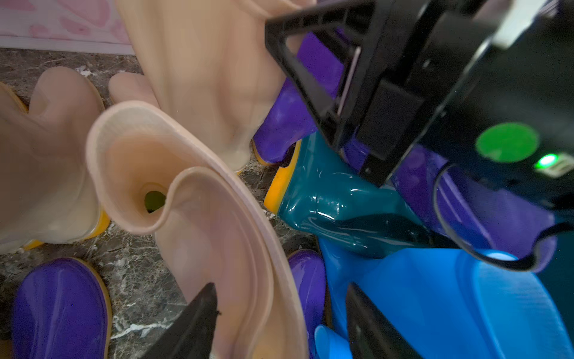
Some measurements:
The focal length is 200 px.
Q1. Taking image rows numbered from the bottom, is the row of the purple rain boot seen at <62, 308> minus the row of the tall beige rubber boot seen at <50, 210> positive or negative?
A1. negative

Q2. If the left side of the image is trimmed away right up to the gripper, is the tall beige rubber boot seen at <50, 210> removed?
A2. yes

